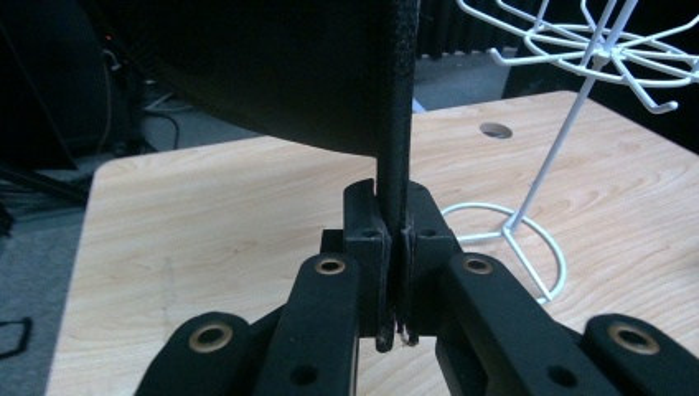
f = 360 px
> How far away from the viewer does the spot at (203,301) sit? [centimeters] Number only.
30.1
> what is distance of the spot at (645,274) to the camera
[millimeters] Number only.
350
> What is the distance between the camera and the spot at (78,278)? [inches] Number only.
12.2
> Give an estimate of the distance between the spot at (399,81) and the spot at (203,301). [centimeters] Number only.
28.7
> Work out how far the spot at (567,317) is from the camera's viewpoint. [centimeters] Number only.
30.9
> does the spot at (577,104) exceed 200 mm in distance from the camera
yes
